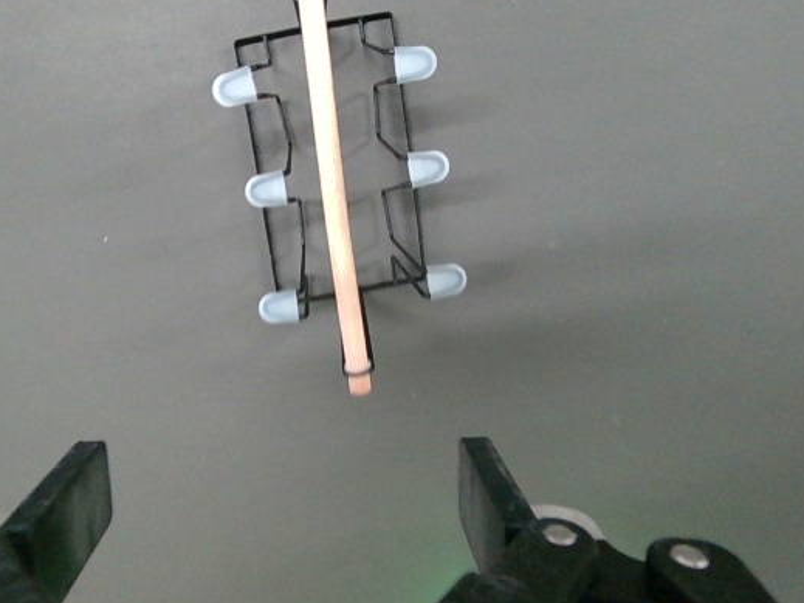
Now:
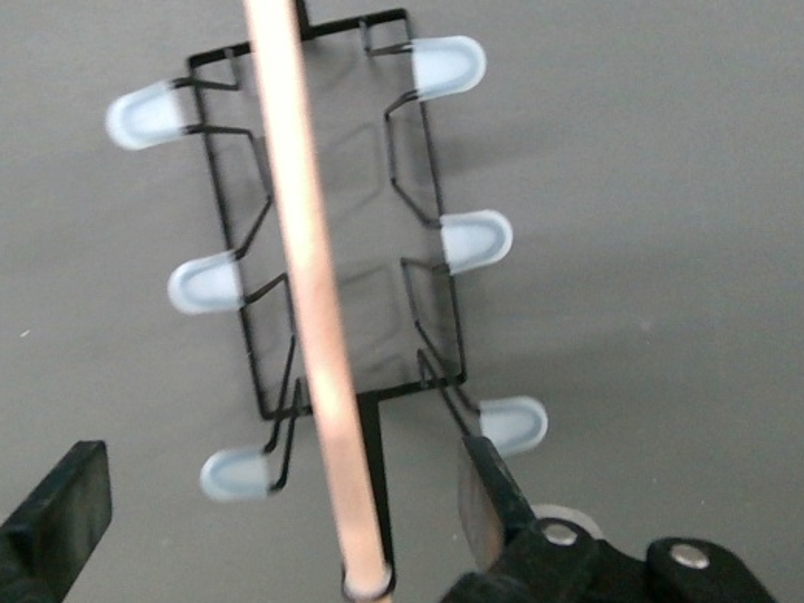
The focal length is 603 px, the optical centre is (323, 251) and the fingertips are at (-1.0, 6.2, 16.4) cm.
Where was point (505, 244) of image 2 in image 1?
[445, 170]
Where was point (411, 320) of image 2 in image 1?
[387, 234]
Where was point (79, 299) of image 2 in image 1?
[148, 214]
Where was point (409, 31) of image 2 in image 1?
[393, 28]
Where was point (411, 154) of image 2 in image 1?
[391, 116]
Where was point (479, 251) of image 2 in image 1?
[430, 174]
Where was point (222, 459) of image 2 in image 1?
[270, 298]
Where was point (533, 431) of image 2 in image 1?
[457, 284]
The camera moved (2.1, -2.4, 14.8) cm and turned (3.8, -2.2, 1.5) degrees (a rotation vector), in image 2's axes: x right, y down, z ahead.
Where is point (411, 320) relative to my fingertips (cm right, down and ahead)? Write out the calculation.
Same point in image 1: (387, 234)
Lens distortion: small
Corrected for the turn = (387, 234) rotated by (-3.8, 2.2, -1.5) degrees = (411, 272)
Shift in y = 272 - 320 = -48 px
Pixels from centre = 272 - 251 = 21 px
Depth = (focal length * move down - pixels from centre * move ahead) / shift = (603 * (-2.4) - 21 * 14.8) / (-48) = (-1447.2 - 310.8) / (-48) = -1758 / (-48) = 36.6 cm
Right of the camera = (x - centre x) * depth / focal length = (411 - 323) * 36.6 / 603 = 5.3 cm
Down from the camera = (y - centre y) * depth / focal length = (320 - 251) * 36.6 / 603 = 4.2 cm
From the fingertips = (right, down, depth) - fingertips = (5.3, 4.2, 36.6) - (-1.0, 6.2, 16.4) = (6.3, -2.0, 20.2) cm
Would closing now pinch that exact spot? no
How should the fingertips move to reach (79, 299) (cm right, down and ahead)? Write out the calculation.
Same point in image 1: (148, 214)
Lens distortion: small
Corrected for the turn = (148, 214) rotated by (-3.8, 2.2, -1.5) degrees = (173, 258)
Shift in x = 173 - 79 = 94 px
Pixels from centre = 173 - 323 = -150 px
Depth = (focal length * move right - pixels from centre * move ahead) / shift = (603 * 2.1 - (-150) * 14.8) / 94 = (1266.3 - (-2220)) / 94 = 3486.3 / 94 = 37.1 cm
Right of the camera = (x - centre x) * depth / focal length = (79 - 323) * 37.1 / 603 = -15.0 cm
Down from the camera = (y - centre y) * depth / focal length = (299 - 251) * 37.1 / 603 = 3.0 cm
From the fingertips = (right, down, depth) - fingertips = (-15.0, 3.0, 37.1) - (-1.0, 6.2, 16.4) = (-14.0, -3.2, 20.7) cm
Would closing now pinch that exact spot? no
